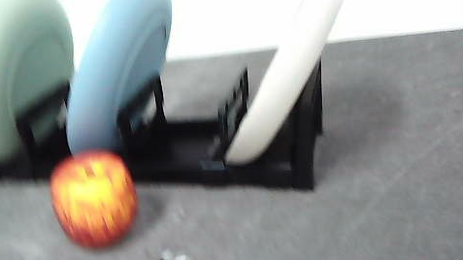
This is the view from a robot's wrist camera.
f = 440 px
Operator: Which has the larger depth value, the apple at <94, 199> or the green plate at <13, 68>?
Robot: green plate
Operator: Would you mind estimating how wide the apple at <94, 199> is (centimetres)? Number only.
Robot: 6.7
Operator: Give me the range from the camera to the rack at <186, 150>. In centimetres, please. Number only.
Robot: 48.0
